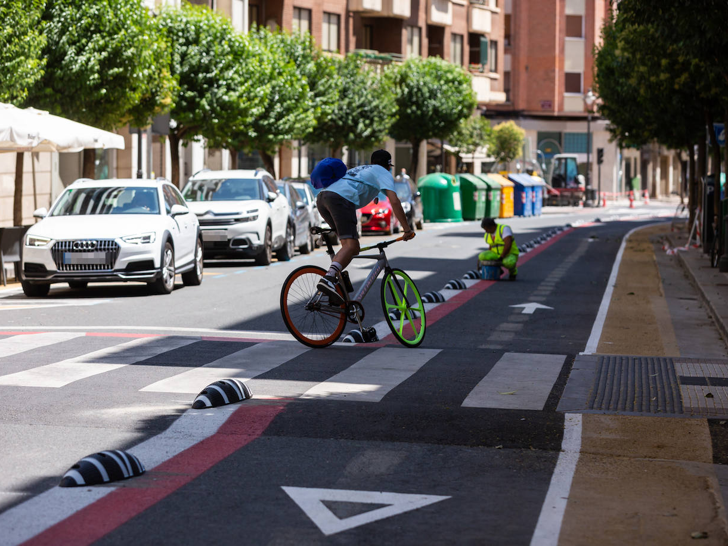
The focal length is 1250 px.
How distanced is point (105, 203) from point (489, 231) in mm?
5926

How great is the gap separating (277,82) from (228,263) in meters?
15.5

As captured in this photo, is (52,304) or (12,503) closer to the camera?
(12,503)

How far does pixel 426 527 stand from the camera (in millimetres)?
5161

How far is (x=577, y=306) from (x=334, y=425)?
9.18m

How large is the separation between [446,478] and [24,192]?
2618 centimetres

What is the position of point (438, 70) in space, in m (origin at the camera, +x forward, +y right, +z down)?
(60.98, 3.64, -9.87)

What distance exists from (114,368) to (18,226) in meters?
10.2

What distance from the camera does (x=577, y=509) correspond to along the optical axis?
549cm

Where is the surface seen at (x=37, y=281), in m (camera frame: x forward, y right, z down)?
(16.21, -4.24, 0.10)

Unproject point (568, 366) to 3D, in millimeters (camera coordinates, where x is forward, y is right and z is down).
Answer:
(10115, 1654, 755)

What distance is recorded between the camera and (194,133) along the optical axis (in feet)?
117

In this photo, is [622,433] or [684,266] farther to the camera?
[684,266]

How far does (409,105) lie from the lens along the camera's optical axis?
59663 mm

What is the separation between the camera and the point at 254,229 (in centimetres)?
2270

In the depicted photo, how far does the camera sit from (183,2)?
38545 millimetres

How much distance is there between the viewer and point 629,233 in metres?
40.5

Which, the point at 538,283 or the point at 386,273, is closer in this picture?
the point at 386,273

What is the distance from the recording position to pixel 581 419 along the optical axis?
25.1 feet

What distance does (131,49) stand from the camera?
2413 cm

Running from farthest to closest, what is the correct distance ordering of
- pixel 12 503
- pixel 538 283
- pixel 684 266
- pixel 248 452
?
pixel 684 266 > pixel 538 283 > pixel 248 452 > pixel 12 503

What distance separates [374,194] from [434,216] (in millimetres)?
37655

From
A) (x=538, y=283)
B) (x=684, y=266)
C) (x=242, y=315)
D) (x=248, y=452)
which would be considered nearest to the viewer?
(x=248, y=452)
